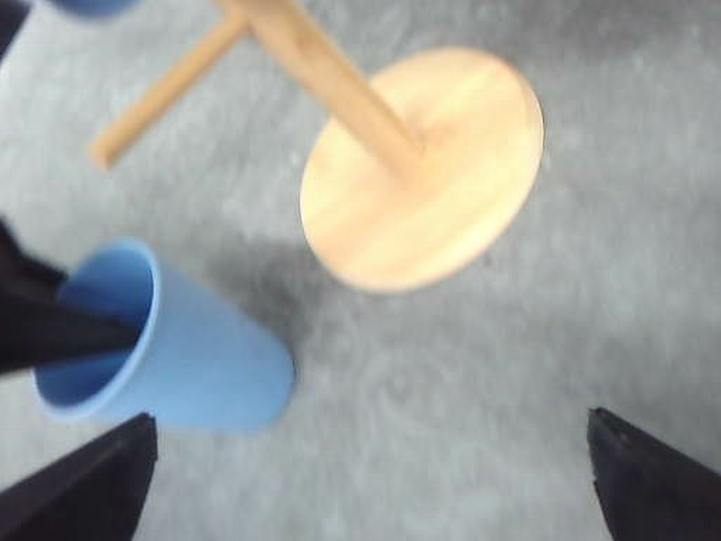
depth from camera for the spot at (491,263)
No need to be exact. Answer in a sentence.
I'd say 31 cm.
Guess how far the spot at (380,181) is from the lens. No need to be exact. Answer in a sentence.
It's 36 cm away.
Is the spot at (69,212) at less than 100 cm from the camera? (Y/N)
Y
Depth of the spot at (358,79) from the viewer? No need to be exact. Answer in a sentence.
It's roughly 30 cm from the lens.
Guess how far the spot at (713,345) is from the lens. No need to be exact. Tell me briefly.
Maybe 24 cm.
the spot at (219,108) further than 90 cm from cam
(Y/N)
N
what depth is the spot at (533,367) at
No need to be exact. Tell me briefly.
Depth: 28 cm.
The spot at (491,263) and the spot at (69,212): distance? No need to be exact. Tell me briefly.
Looks like 41 cm.
